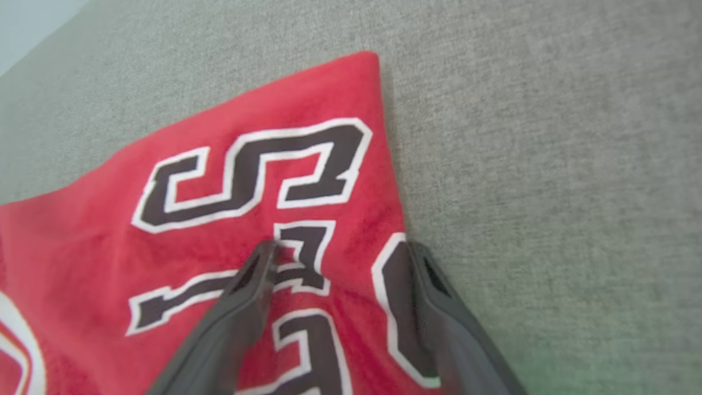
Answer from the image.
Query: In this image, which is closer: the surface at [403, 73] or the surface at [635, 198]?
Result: the surface at [635, 198]
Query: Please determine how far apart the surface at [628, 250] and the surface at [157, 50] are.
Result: approximately 231 mm
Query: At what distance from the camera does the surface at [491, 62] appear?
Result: approximately 97 mm
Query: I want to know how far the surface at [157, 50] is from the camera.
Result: approximately 184 mm
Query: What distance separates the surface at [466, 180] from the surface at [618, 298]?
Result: approximately 45 mm
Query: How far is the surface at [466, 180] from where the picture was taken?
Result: approximately 93 mm
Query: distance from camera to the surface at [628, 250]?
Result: approximately 74 mm
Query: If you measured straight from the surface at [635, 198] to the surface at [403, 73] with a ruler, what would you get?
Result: approximately 73 mm
